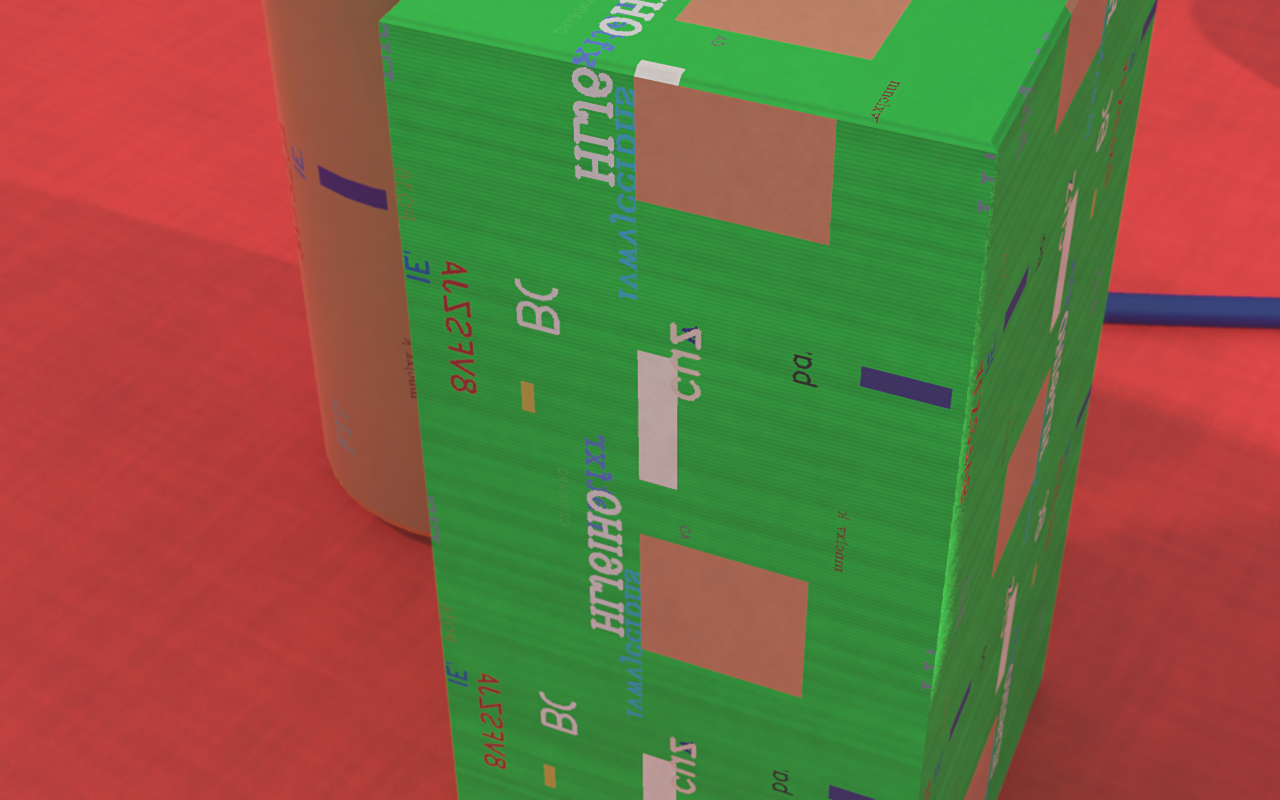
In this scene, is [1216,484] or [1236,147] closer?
[1216,484]

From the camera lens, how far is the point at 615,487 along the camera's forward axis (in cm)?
22.9

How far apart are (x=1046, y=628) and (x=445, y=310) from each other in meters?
0.147

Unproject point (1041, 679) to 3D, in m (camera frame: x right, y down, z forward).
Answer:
(0.068, 0.047, 0.346)

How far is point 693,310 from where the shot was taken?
20.9cm

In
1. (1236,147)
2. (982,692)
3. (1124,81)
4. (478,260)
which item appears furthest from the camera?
(1236,147)

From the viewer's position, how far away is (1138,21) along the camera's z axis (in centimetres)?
25.1

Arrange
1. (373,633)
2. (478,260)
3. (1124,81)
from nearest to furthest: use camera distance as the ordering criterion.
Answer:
(478,260), (1124,81), (373,633)

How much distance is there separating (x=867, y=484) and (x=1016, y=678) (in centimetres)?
10.6

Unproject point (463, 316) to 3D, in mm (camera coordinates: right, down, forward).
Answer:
(-19, -9, 223)

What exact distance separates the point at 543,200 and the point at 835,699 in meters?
0.070

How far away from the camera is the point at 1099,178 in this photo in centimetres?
25.4

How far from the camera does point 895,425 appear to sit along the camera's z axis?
207 mm

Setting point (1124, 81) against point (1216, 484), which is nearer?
point (1124, 81)

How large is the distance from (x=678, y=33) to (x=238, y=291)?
0.253 meters

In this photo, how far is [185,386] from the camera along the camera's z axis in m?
0.410

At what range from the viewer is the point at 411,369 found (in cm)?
34.5

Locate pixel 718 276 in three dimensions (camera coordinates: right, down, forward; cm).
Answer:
(0.8, -1.2, 20.5)

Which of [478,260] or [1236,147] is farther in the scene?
[1236,147]

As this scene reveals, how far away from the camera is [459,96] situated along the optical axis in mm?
204

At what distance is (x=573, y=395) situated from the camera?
22.3 cm

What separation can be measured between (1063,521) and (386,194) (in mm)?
118

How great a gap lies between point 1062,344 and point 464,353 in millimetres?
81
